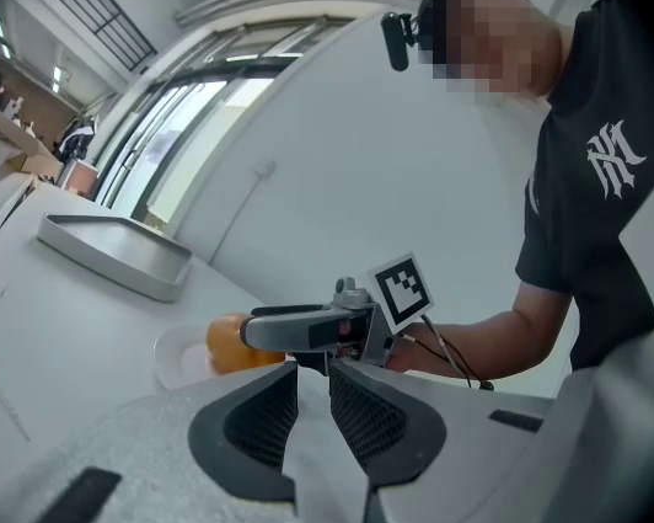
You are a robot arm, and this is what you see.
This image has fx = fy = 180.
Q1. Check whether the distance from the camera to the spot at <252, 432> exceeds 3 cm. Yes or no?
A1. Yes.

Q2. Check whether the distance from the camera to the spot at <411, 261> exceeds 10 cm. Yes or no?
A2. Yes.

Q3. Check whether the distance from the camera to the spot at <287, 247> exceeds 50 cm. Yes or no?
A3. Yes.

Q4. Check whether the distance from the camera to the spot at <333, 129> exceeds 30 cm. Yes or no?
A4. Yes.

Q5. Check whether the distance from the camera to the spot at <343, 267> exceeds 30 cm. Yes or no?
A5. Yes.

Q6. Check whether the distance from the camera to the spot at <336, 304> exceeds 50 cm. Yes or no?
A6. No.

